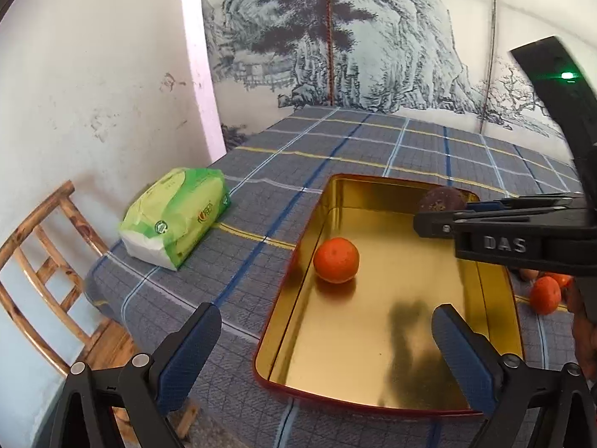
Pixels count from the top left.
The green tissue pack lies at roughly 24 centimetres from the camera.
The large orange mandarin located at (337, 257) has a width of 4 centimetres.
The large orange mandarin located at (337, 257) appears at a camera distance of 22 centimetres.
